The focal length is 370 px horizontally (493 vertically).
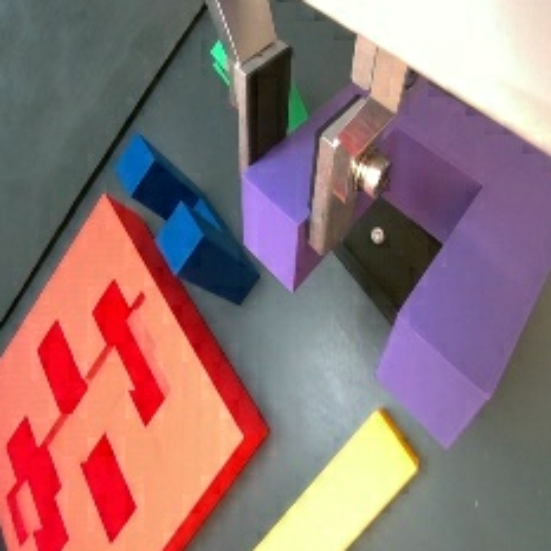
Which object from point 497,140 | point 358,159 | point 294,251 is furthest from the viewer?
point 497,140

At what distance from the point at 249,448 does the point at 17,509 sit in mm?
238

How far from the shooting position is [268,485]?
1.026ft

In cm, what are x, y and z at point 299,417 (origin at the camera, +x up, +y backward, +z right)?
(-8.9, -31.3, 2.0)

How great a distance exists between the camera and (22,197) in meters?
0.429

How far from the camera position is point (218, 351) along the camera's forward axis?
33.9cm

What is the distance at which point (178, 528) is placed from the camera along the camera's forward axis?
0.279 metres

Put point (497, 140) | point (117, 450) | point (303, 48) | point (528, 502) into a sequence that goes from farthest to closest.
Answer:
point (303, 48) → point (117, 450) → point (528, 502) → point (497, 140)

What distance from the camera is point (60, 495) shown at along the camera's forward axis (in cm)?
32.3

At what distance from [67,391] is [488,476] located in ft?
1.170

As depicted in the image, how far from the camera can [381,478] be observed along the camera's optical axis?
0.249 meters

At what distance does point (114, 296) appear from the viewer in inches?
13.48

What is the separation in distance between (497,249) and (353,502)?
166 mm

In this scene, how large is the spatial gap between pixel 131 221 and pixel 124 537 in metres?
0.215

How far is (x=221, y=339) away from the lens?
351 millimetres

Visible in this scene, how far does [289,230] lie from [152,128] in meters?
0.333

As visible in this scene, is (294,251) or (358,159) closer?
(358,159)

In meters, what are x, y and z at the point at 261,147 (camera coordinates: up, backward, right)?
(0.043, -0.166, -0.006)

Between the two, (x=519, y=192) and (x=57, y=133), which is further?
(x=57, y=133)

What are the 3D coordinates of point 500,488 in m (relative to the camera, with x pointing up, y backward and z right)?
(-0.109, -0.255, 0.154)

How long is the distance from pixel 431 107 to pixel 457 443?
18.0 cm

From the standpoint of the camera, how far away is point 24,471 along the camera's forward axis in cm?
35.0

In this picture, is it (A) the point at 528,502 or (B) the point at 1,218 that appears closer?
(A) the point at 528,502
